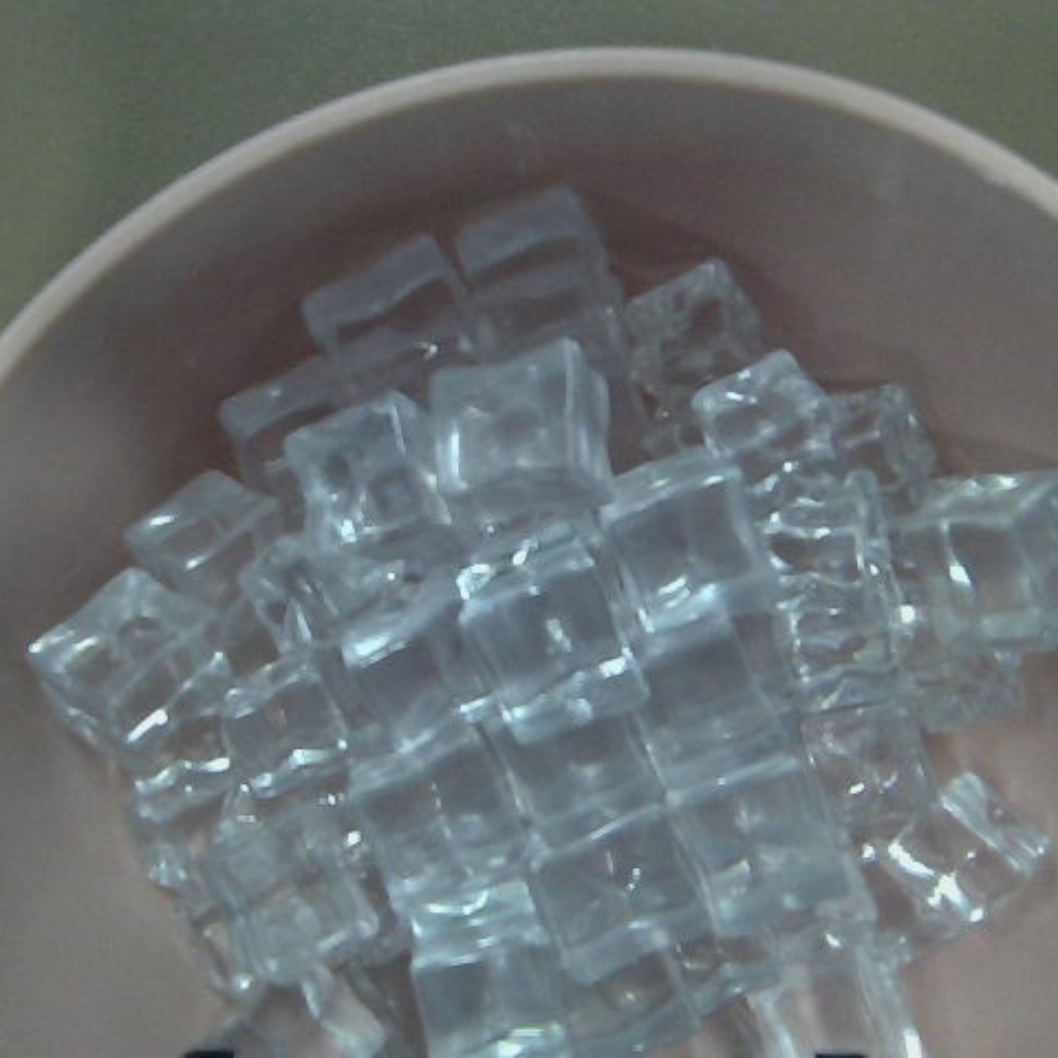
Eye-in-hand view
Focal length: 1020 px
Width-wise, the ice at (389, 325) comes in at 24 mm.
